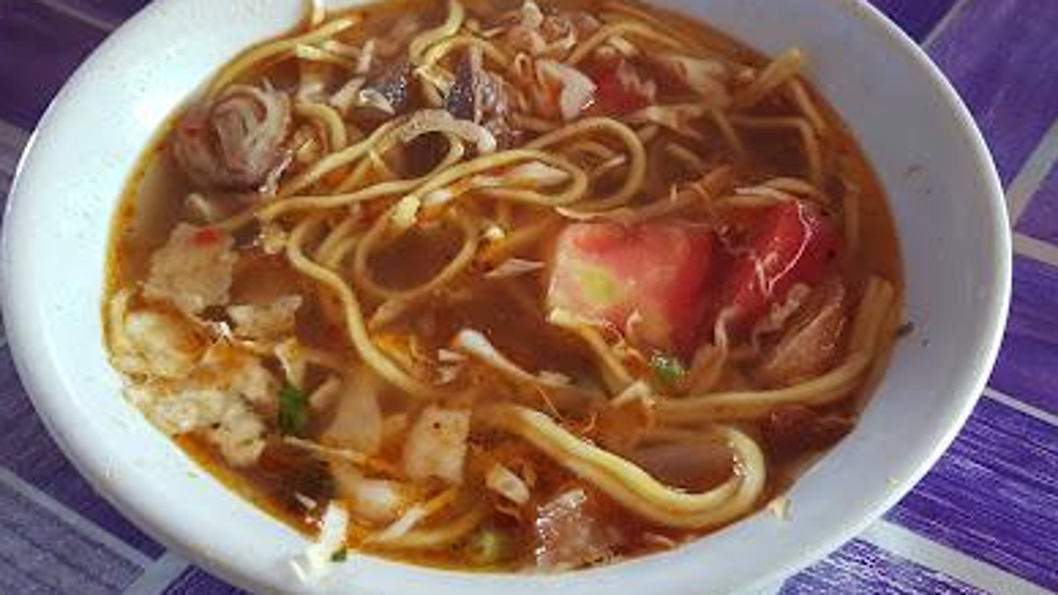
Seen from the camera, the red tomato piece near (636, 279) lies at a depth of 15.7 inches.
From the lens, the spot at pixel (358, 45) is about 17.8 inches away.
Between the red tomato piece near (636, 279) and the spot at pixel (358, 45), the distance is 3.6 inches.
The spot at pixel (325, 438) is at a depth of 14.8 inches.
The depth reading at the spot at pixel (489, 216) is 16.5 inches.
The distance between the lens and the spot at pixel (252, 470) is 14.4 inches.
